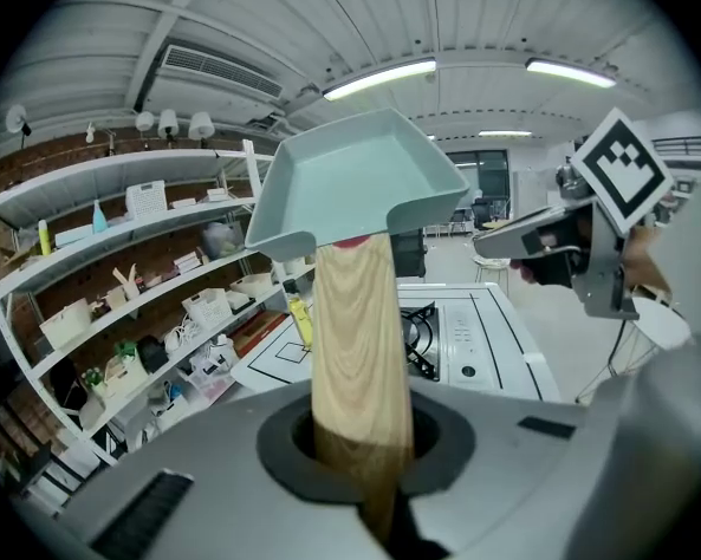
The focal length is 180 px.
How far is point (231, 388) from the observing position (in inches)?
49.13

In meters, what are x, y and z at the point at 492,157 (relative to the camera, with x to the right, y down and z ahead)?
(3.945, -3.459, 3.624)

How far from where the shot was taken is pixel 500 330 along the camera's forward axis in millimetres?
388

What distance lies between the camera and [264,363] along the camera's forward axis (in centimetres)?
45.9

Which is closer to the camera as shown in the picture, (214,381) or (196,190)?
(214,381)

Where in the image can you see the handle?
(357, 334)

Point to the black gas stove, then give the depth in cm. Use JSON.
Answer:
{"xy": [430, 330], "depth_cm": 35.0}

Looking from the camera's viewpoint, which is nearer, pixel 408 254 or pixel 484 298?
pixel 484 298

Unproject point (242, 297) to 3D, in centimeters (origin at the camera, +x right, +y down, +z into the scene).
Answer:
(-88.0, 13.8, 133.4)

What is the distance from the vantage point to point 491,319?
43.5cm

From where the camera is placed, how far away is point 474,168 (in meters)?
4.02

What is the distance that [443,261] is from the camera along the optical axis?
3223mm

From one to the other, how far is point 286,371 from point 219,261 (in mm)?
1150

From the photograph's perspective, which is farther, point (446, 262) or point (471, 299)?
point (446, 262)

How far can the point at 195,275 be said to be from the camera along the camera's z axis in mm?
1010

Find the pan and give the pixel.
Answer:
(357, 176)

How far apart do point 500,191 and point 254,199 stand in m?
6.06

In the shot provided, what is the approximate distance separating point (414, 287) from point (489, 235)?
575mm

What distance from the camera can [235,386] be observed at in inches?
49.71

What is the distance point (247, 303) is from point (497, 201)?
20.777 ft
